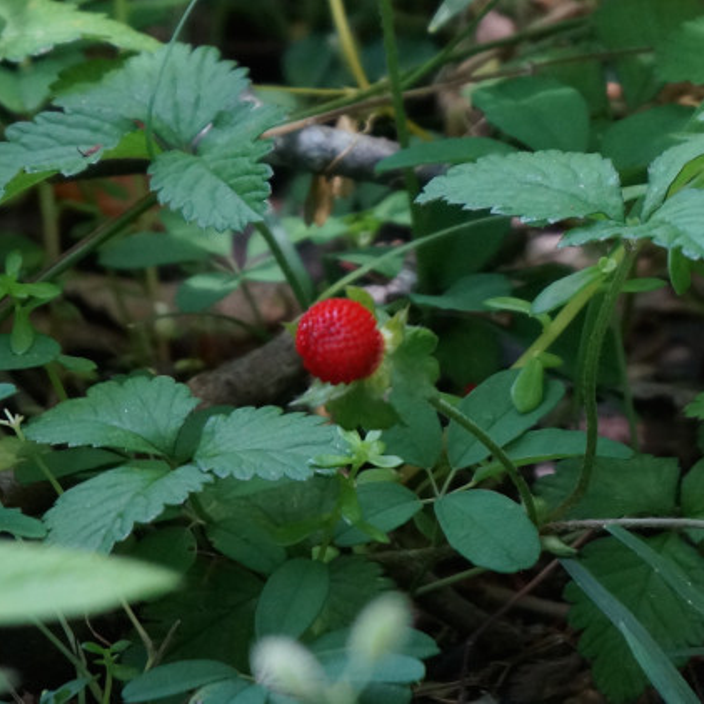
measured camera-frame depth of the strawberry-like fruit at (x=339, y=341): 25.5 centimeters
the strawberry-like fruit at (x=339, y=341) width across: 1.2 centimeters
